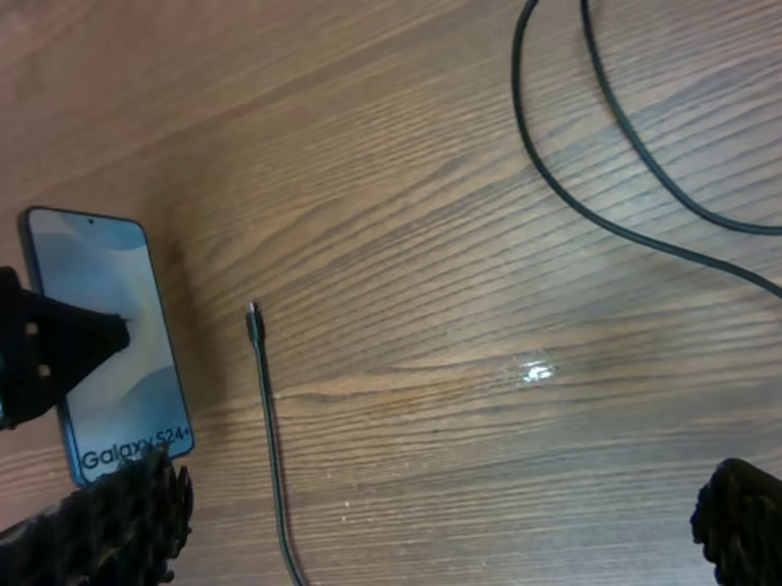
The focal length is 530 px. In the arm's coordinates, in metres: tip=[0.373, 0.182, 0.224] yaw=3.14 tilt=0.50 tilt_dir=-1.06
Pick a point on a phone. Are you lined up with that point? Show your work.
Phone: pixel (87, 249)
Going straight down, the gripper lands at: (560, 351)
Offset right in the image ~ -0.272 m
Offset up in the image ~ 0.060 m
Image right, in the arm's axes = (cos(yaw), sin(yaw)) = (cos(3.14), sin(3.14)) = (-1.000, 0.002)
Image up, in the arm's axes = (-sin(yaw), cos(yaw)) = (-0.002, -1.000)
Move = offset right * image right + offset up * image up = -0.272 * (-1.000, 0.002) + 0.060 * (-0.002, -1.000) = (0.272, -0.061) m
Goal = tip + move = (0.373, 0.182) + (0.272, -0.061) = (0.645, 0.121) m
Distance to move = sqrt(0.272**2 + (-0.061)**2) = 0.279 m
Lined up (within 0.02 m)? 0.279 >= 0.02, so no
